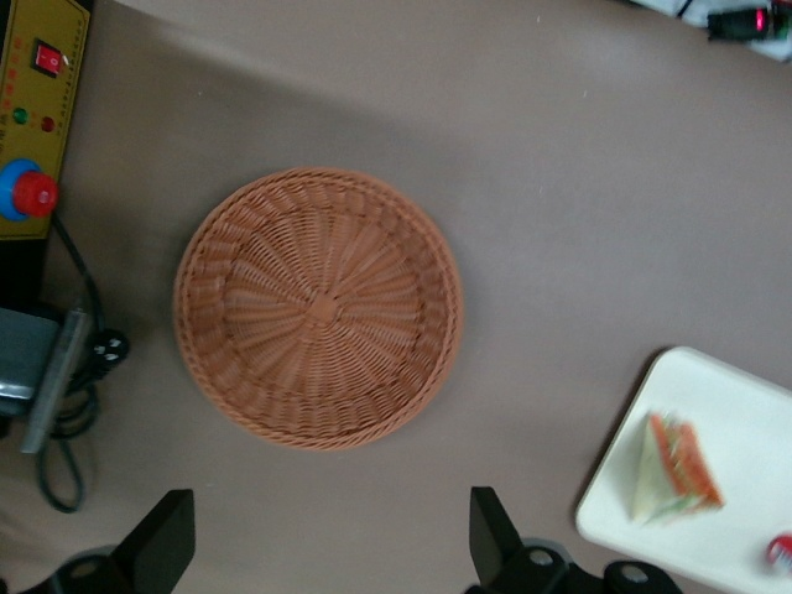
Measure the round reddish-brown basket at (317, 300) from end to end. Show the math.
Actual span: about 29.0 cm
Edges: (175, 309), (462, 309)
Span in pixels = 462 - 175 = 287 px
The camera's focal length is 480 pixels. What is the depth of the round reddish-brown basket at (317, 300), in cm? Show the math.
Distance = focal length * actual span / span in pixels = 480 * 29.0 / 287 = 48.5 cm
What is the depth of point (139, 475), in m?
0.558
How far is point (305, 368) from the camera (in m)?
0.535
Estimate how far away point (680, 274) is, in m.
0.560
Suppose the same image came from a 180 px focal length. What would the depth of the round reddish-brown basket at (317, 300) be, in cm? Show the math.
Distance = focal length * actual span / span in pixels = 180 * 29.0 / 287 = 18.2 cm
